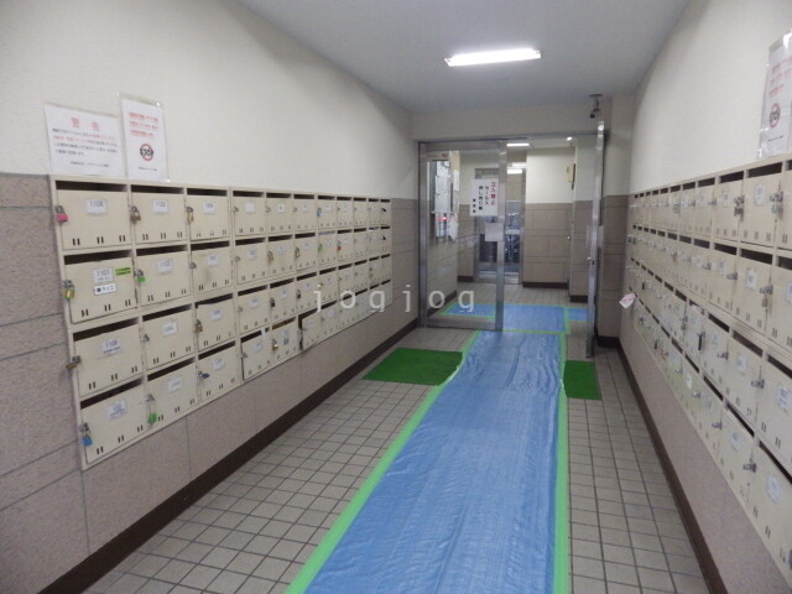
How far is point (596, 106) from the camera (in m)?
4.605
